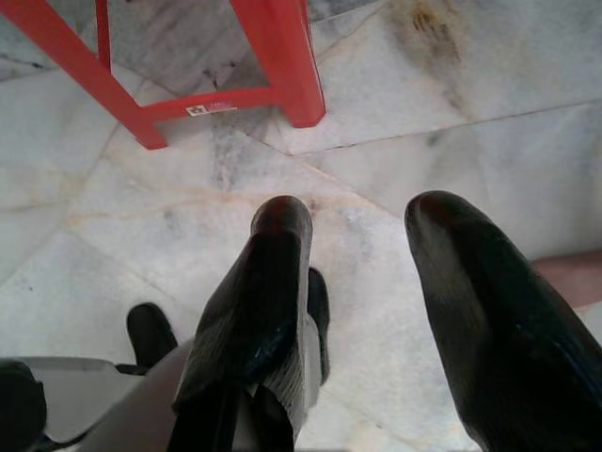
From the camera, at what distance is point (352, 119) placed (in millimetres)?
657

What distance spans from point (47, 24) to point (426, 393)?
693mm

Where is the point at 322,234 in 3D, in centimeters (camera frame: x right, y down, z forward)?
(3.5, 1.7, 64.7)

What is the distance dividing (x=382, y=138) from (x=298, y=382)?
24.38 inches

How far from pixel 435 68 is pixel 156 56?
0.501 meters

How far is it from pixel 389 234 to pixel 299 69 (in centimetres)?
30.1

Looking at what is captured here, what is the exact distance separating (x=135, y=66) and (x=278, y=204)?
0.732m

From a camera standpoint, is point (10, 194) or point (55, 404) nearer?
point (55, 404)

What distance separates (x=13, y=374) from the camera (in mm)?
299

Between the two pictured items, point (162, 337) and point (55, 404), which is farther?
point (162, 337)

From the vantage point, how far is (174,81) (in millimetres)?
688

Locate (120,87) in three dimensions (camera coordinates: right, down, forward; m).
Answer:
(-0.237, -0.179, 0.496)

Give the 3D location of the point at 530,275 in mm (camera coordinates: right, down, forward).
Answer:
(39, 9, 65)

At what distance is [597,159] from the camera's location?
624mm

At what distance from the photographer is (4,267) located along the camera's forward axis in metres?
0.690

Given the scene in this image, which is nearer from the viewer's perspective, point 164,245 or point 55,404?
point 55,404

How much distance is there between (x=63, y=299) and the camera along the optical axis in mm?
675

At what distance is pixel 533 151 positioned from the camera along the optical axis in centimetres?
63.4

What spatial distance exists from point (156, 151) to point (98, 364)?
1.336 ft

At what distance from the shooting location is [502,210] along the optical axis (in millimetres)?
629

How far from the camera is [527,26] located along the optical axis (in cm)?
65.2
